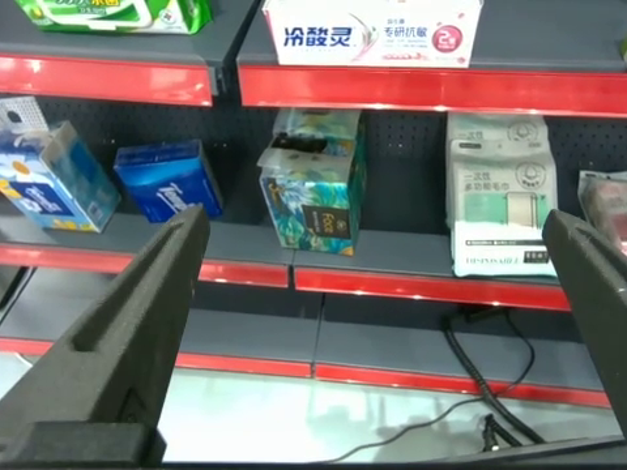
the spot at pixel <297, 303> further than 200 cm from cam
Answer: No.
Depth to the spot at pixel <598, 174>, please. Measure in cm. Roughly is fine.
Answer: 80 cm.
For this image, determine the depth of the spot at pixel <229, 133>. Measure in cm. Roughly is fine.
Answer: 92 cm or so.
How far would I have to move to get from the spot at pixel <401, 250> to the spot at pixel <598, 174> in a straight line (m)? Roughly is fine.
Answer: About 0.43 m apart.
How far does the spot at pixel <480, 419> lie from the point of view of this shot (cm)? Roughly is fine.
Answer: 103 cm, roughly.
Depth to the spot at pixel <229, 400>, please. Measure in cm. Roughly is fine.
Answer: That's 116 cm.
